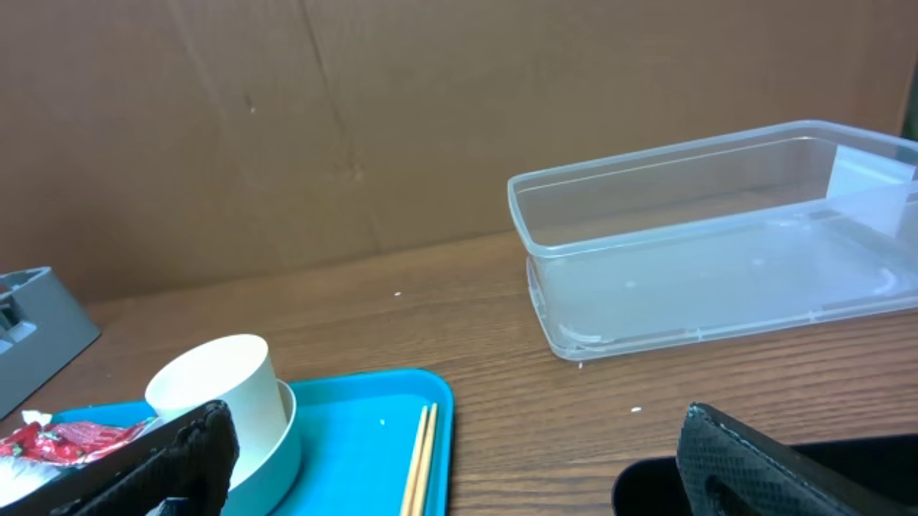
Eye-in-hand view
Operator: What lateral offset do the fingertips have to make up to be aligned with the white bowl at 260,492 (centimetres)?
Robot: 12.2 cm left
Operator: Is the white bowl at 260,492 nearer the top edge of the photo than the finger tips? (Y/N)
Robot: N
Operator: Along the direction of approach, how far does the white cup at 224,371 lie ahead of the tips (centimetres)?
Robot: 17.8 cm
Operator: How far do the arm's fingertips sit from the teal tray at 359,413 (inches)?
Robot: 11.8 in
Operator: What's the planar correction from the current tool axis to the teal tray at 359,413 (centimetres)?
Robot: 7.7 cm left, 19.6 cm down
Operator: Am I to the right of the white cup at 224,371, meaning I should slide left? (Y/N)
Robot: Y
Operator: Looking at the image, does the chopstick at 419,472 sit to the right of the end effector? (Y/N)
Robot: N
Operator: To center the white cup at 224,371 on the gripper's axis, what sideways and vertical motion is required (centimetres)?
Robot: 15.6 cm left, 12.9 cm down
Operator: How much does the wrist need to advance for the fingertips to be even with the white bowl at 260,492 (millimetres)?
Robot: 127 mm
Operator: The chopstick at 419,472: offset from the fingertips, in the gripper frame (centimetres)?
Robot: 2.4 cm left, 18.1 cm down, 14.3 cm forward
